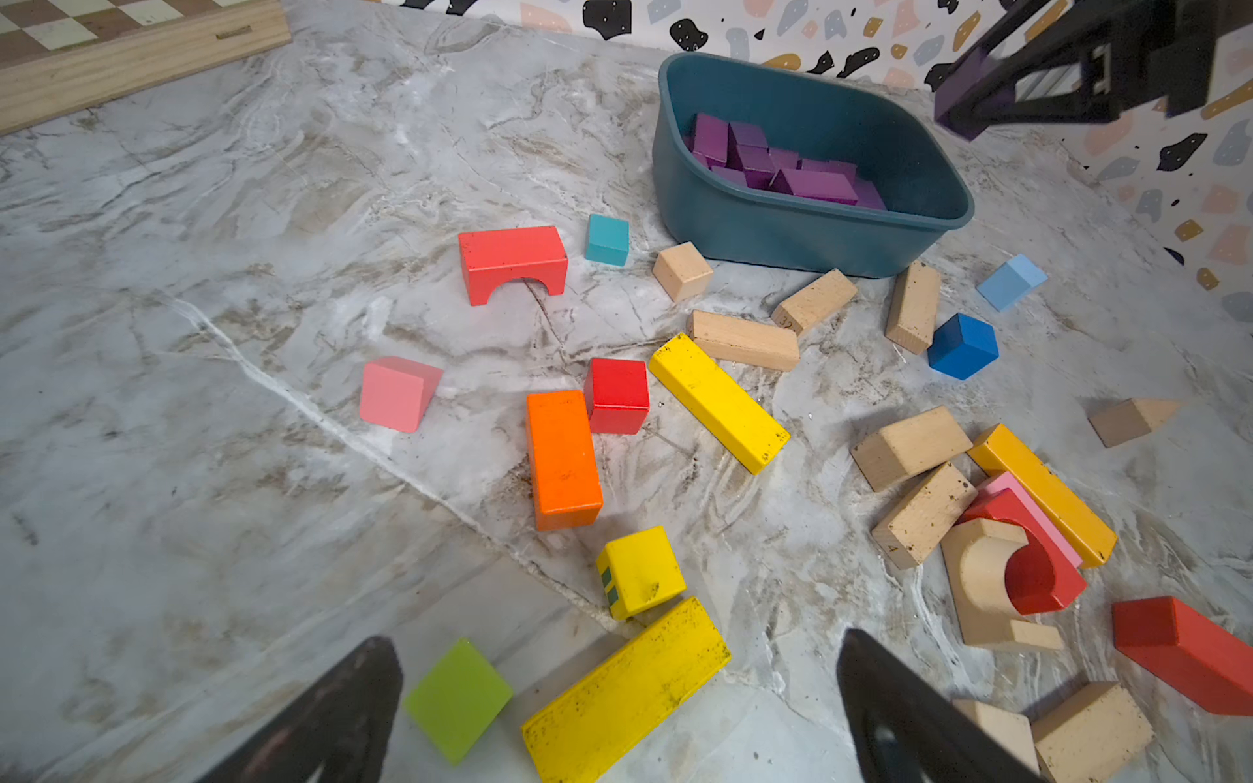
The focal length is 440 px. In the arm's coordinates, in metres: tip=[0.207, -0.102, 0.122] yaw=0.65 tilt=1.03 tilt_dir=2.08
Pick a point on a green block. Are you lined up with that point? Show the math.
Green block: at (463, 694)
Spot straight below the gripper: (559, 668)
Offset right in the picture ≈ -0.037 m
Offset up in the picture ≈ -0.008 m
Picture right, in the arm's axes = (cos(yaw), sin(yaw)) = (cos(0.65), sin(0.65)) = (0.796, 0.605)
Picture up, in the arm's axes = (-sin(yaw), cos(yaw)) = (-0.605, 0.796)
Move = offset right · picture right + offset up · picture up = -0.037 · (0.796, 0.605) + (-0.008) · (-0.605, 0.796) = (-0.025, -0.029) m
New position = tip + move = (0.207, -0.102) + (-0.025, -0.029) = (0.182, -0.131) m
Length of the move = √((-0.025)² + (-0.029)²) = 0.038 m
Lined up (within 0.02 m)? 0.038 ≥ 0.02, so no
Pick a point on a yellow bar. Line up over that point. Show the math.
Yellow bar: at (620, 703)
Spot straight below the gripper: (559, 668)
Offset right in the picture ≈ 0.023 m
Offset up in the picture ≈ -0.011 m
Picture right, in the arm's axes = (cos(yaw), sin(yaw)) = (cos(0.65), sin(0.65)) = (0.796, 0.605)
Picture up, in the arm's axes = (-sin(yaw), cos(yaw)) = (-0.605, 0.796)
Move = offset right · picture right + offset up · picture up = 0.023 · (0.796, 0.605) + (-0.011) · (-0.605, 0.796) = (0.025, 0.005) m
New position = tip + move = (0.207, -0.102) + (0.025, 0.005) = (0.232, -0.097) m
Length of the move = √(0.025² + 0.005²) = 0.025 m
Lined up already (within 0.02 m)? 0.025 ≥ 0.02, so no
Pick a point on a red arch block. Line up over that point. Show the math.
Red arch block: at (511, 254)
Spot straight below the gripper: (559, 668)
Offset right in the picture ≈ -0.045 m
Offset up in the picture ≈ 0.191 m
Picture right, in the arm's axes = (cos(yaw), sin(yaw)) = (cos(0.65), sin(0.65)) = (0.796, 0.605)
Picture up, in the arm's axes = (-sin(yaw), cos(yaw)) = (-0.605, 0.796)
Move = offset right · picture right + offset up · picture up = -0.045 · (0.796, 0.605) + 0.191 · (-0.605, 0.796) = (-0.151, 0.125) m
New position = tip + move = (0.207, -0.102) + (-0.151, 0.125) = (0.056, 0.023) m
Length of the move = √((-0.151)² + 0.125²) = 0.196 m
Lined up already (within 0.02 m)? 0.196 ≥ 0.02, so no
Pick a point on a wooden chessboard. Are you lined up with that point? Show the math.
Wooden chessboard: at (154, 42)
Spot straight below the gripper: (559, 668)
Offset right in the picture ≈ -0.285 m
Offset up in the picture ≈ 0.326 m
Picture right, in the arm's axes = (cos(yaw), sin(yaw)) = (cos(0.65), sin(0.65)) = (0.796, 0.605)
Picture up, in the arm's axes = (-sin(yaw), cos(yaw)) = (-0.605, 0.796)
Move = offset right · picture right + offset up · picture up = -0.285 · (0.796, 0.605) + 0.326 · (-0.605, 0.796) = (-0.424, 0.087) m
New position = tip + move = (0.207, -0.102) + (-0.424, 0.087) = (-0.217, -0.015) m
Length of the move = √((-0.424)² + 0.087²) = 0.433 m
Lined up (within 0.02 m)? 0.433 ≥ 0.02, so no
